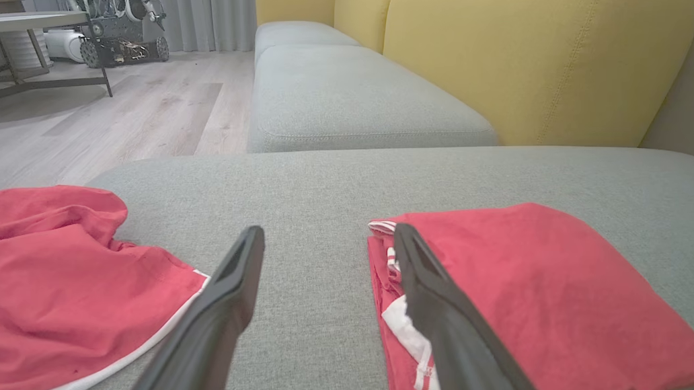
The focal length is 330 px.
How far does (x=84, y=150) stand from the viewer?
1.29 metres

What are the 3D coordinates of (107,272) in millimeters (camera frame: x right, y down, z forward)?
(-179, 58, 230)

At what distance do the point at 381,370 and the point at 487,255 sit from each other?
116 mm

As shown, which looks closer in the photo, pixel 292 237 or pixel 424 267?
pixel 424 267

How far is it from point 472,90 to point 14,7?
10.351 ft

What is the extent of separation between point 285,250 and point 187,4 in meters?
3.82

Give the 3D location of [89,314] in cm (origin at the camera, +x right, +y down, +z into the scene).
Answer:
(-17.6, 8.2, 20.6)

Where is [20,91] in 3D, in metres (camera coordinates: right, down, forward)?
(-2.086, -0.667, 1.910)

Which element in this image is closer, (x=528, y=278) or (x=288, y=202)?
(x=528, y=278)

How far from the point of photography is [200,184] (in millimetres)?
401

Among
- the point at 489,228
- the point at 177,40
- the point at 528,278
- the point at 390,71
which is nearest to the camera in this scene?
the point at 528,278

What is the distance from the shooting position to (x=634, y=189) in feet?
1.44

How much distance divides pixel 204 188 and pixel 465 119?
0.61 meters

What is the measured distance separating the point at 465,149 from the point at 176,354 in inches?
21.24

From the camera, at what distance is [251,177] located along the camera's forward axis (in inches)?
16.55

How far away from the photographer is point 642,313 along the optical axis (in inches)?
8.94

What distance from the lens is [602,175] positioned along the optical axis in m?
0.47

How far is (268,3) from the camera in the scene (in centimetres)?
264.9

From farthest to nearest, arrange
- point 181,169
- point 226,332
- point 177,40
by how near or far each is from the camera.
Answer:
1. point 177,40
2. point 181,169
3. point 226,332

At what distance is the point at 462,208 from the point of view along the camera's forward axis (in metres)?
0.37

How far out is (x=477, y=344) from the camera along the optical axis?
0.07m

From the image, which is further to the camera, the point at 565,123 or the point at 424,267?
the point at 565,123

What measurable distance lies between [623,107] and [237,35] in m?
3.57
